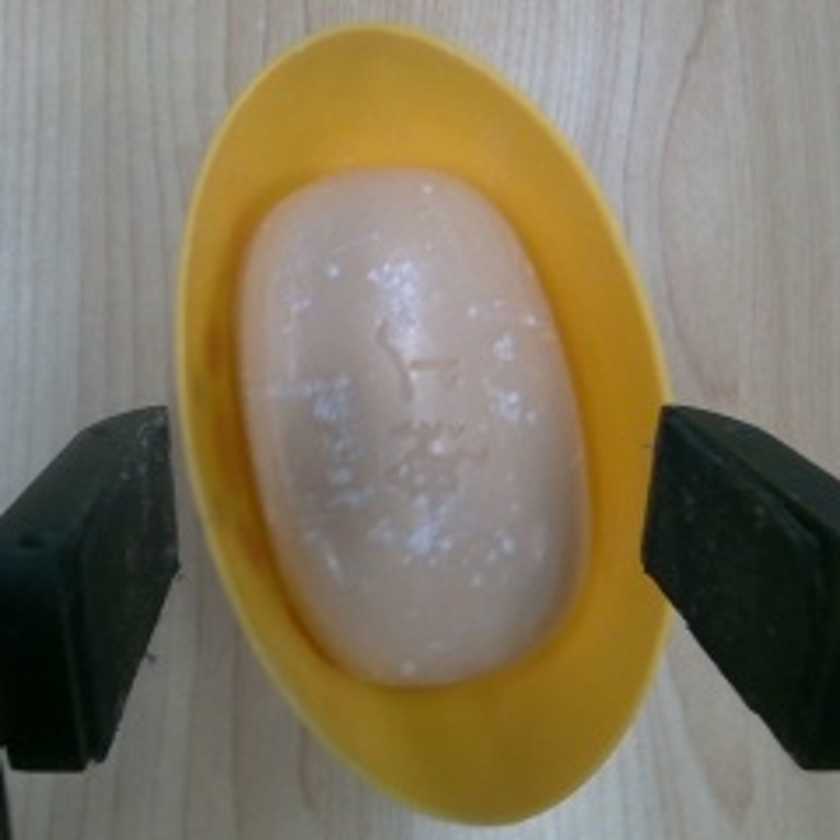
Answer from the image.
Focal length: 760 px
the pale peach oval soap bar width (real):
5.4 cm
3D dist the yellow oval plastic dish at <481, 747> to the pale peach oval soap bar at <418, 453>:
4.9 cm
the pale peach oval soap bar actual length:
8.7 cm
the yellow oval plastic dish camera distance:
12.3 cm
